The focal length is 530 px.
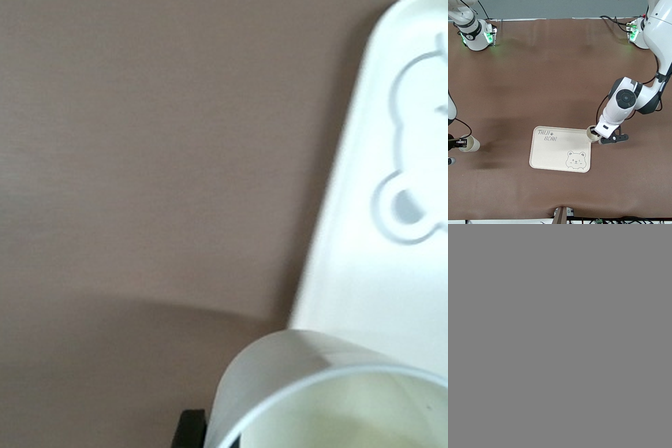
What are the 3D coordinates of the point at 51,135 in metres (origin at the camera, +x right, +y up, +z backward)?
(-0.068, 0.035, -0.214)

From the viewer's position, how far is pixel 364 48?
0.744ft

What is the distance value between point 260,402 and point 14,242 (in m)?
0.136

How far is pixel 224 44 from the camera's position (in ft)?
0.726

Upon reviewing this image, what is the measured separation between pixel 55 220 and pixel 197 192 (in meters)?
0.058

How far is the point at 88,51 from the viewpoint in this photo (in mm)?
216

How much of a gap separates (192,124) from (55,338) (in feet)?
0.336

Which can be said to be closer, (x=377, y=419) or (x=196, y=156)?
(x=377, y=419)

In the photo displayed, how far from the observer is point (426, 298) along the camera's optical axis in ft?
0.737

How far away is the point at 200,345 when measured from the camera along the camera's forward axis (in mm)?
218

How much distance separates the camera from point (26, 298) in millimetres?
212

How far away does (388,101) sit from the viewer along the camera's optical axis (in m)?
0.223

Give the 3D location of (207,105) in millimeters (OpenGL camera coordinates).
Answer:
(-7, 48, -220)

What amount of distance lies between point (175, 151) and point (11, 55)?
73 mm

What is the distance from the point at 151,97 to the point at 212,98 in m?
0.025

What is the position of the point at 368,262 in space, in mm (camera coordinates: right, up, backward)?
(61, -17, -222)

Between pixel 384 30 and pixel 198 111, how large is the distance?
81mm

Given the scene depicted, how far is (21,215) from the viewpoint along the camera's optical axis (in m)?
0.213

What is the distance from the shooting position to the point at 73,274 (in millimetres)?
214

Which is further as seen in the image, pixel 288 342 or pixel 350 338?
pixel 350 338

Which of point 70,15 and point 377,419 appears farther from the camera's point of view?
point 70,15
